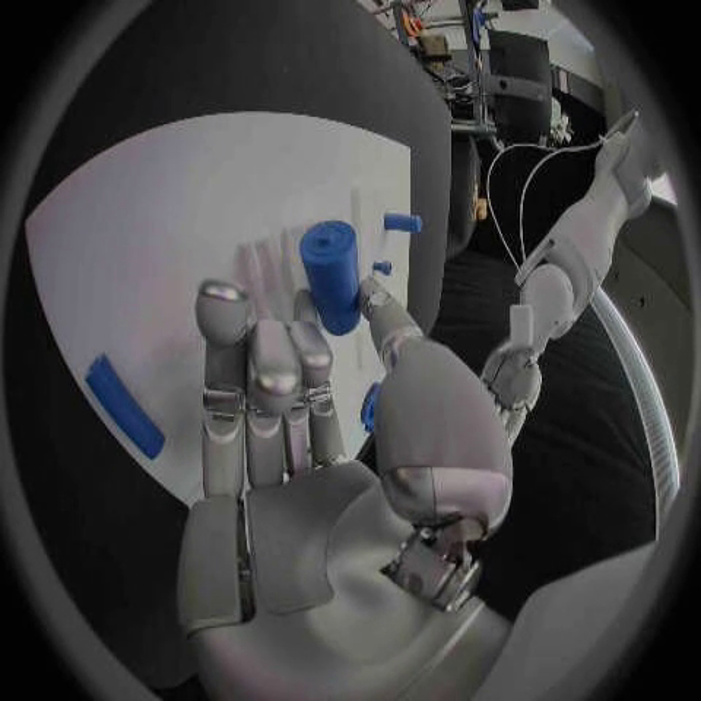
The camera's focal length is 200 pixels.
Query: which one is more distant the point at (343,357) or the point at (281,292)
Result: point at (343,357)
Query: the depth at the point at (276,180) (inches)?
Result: 4.2
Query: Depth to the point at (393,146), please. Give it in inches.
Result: 7.7
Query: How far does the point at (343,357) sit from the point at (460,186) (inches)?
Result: 54.1
